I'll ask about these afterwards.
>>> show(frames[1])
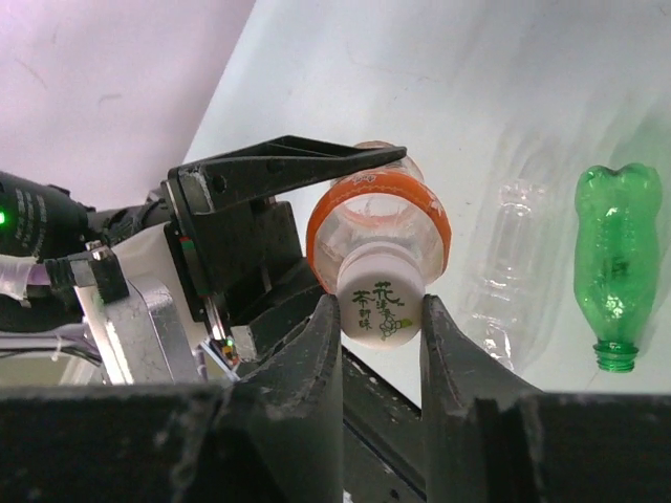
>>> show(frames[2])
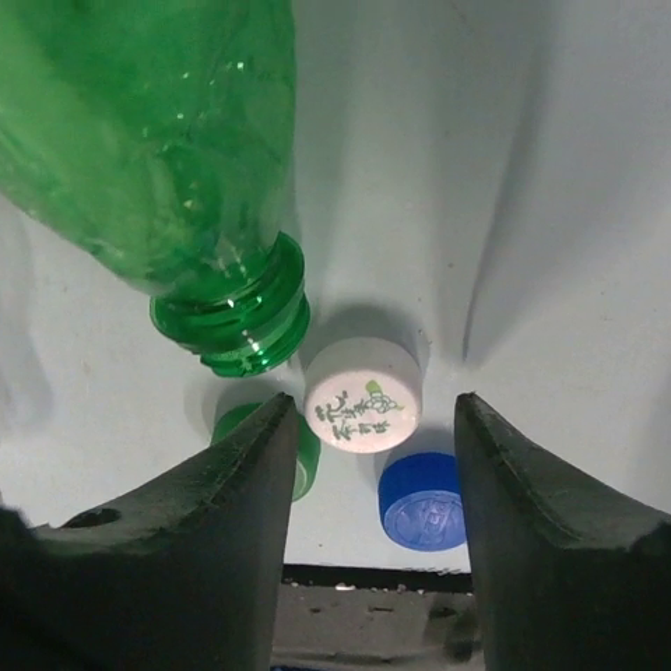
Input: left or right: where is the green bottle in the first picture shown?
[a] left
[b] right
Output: b
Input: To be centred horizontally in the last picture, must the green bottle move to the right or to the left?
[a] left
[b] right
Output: b
